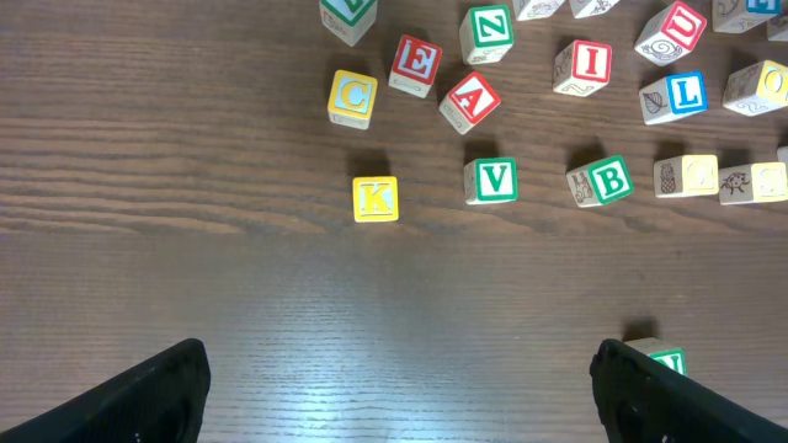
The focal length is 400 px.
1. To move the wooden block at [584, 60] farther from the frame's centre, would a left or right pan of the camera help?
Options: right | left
left
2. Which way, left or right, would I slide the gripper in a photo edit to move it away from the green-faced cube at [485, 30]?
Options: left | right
left
